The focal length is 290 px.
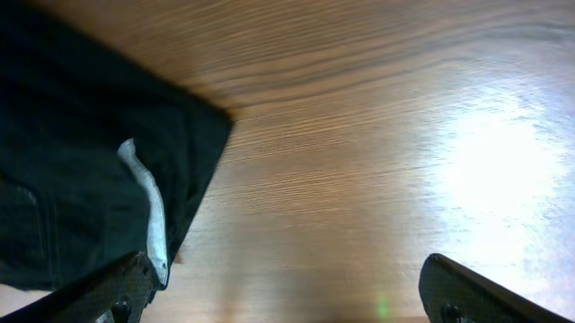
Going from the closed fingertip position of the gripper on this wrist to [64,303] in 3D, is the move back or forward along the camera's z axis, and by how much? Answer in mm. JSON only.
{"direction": "back", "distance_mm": 34}

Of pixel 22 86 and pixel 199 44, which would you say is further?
pixel 22 86

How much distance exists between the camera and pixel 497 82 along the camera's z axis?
178mm

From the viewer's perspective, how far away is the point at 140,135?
0.739ft

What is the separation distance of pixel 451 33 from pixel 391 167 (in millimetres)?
97

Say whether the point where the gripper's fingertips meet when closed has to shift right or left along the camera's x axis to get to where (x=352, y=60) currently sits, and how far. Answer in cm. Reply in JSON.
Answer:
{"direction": "right", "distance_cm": 4.3}

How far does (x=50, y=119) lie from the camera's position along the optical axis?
0.739ft

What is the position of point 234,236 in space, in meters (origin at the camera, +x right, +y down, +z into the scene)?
(-0.050, 0.075, 0.288)

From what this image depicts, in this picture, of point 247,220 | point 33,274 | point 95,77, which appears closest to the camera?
point 95,77

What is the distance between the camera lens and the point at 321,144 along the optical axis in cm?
21.9

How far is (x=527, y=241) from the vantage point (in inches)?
9.60

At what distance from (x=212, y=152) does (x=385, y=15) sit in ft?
0.51

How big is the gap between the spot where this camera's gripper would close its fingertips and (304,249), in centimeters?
19.9

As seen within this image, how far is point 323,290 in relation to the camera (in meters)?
0.32

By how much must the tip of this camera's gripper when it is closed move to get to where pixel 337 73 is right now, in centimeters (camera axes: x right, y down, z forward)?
(3.4, -9.2, 9.4)

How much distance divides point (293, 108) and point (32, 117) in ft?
0.67

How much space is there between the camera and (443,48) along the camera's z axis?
172 millimetres

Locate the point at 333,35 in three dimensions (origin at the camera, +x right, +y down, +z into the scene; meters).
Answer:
(0.030, -0.076, 0.177)

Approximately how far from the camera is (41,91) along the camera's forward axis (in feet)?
0.72

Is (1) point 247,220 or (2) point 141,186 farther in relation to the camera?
(1) point 247,220

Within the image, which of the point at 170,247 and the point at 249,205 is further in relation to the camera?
the point at 170,247

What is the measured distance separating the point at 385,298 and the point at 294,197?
166mm

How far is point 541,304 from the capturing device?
0.28 metres

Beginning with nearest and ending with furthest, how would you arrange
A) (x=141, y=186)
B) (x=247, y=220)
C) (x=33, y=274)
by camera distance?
1. (x=141, y=186)
2. (x=247, y=220)
3. (x=33, y=274)

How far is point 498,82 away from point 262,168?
0.17 metres

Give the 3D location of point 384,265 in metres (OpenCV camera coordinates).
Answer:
(0.097, 0.102, 0.282)

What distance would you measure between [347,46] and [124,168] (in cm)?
19.6
